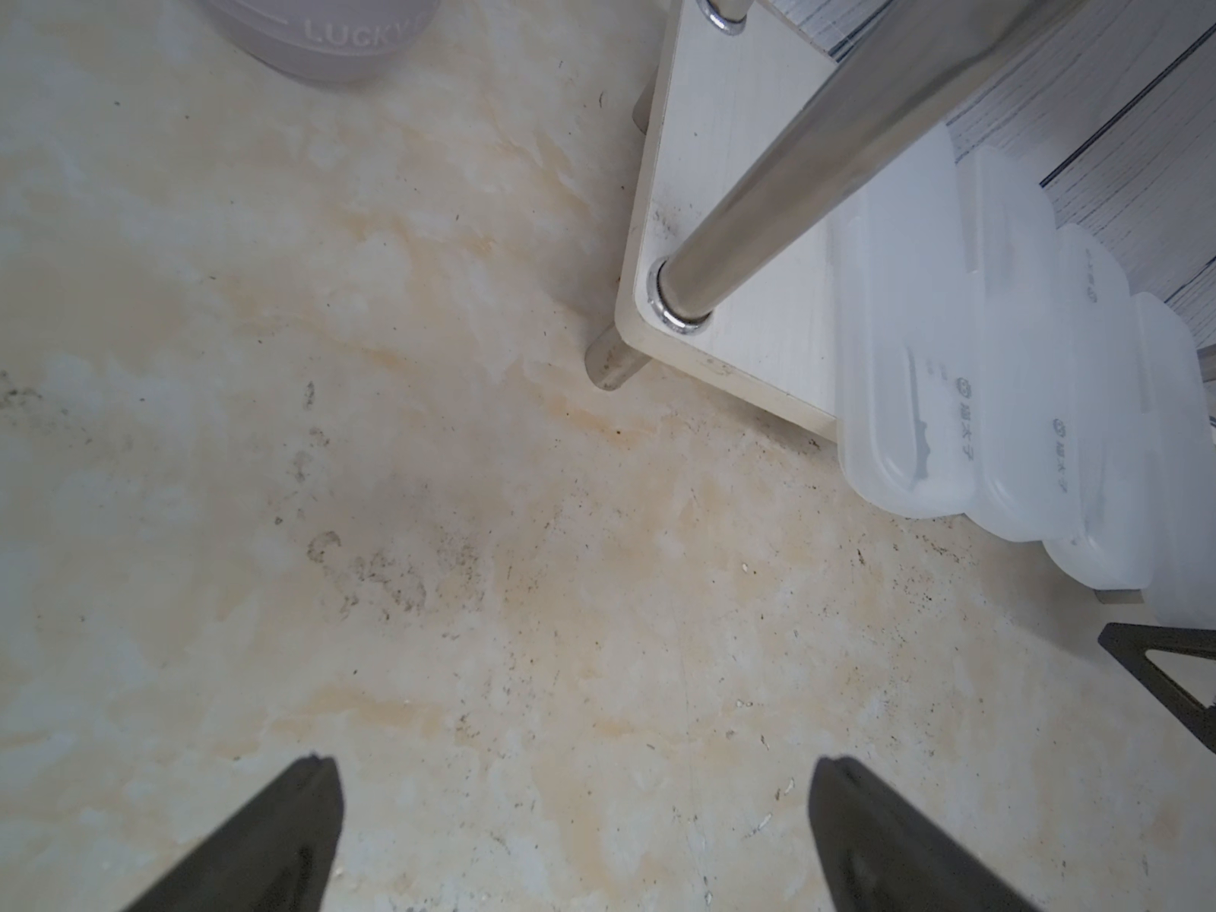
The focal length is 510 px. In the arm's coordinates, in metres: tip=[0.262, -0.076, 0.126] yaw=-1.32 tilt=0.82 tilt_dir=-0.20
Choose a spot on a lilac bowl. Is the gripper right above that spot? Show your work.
Lilac bowl: at (327, 39)
Going straight down, the gripper lands at: (436, 695)
Offset right in the picture ≈ -0.061 m
Offset up in the picture ≈ 0.214 m
Picture right, in the arm's axes = (cos(yaw), sin(yaw)) = (cos(-1.32), sin(-1.32)) = (0.248, -0.969)
Picture up, in the arm's axes = (-sin(yaw), cos(yaw)) = (0.969, 0.248)
Move = offset right × picture right + offset up × picture up = -0.061 × (0.248, -0.969) + 0.214 × (0.969, 0.248) = (0.192, 0.112) m
Goal = tip + move = (0.262, -0.076) + (0.192, 0.112) = (0.454, 0.036) m
Distance to move = √(0.192² + 0.112²) = 0.222 m
Lined up (within 0.02 m)? 0.222 ≥ 0.02, so no
